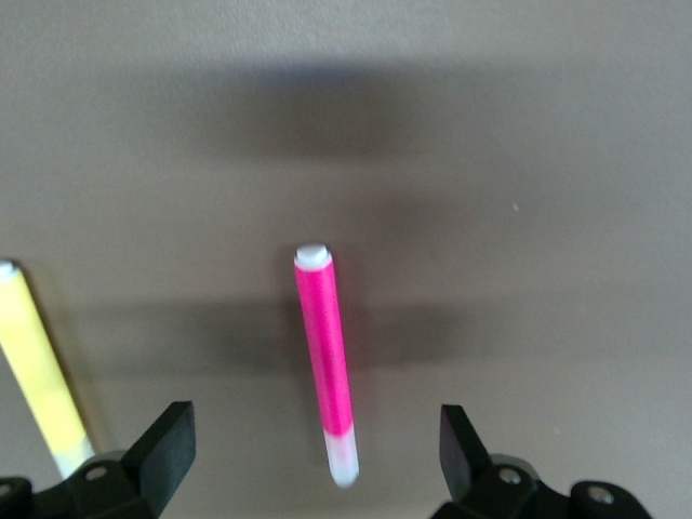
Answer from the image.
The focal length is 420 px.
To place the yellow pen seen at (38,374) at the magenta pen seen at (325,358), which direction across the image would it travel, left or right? Right.
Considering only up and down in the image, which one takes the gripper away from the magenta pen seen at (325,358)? Down.
